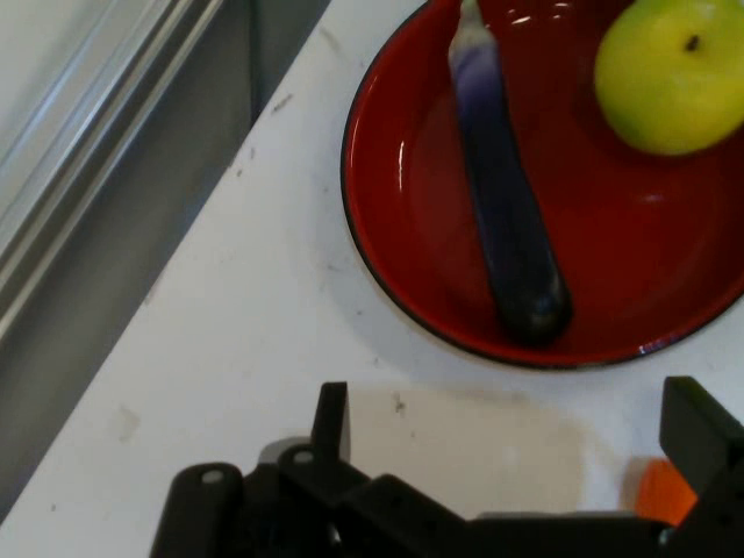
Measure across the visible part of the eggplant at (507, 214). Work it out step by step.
True span ≈ 19.0 cm
Edge pixels: (455, 35), (545, 342)
Span in pixels = √((545 - 455)² + (342 - 35)²) = 320 px
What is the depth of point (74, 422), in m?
0.46
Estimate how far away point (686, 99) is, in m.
0.35
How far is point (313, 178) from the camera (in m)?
0.46
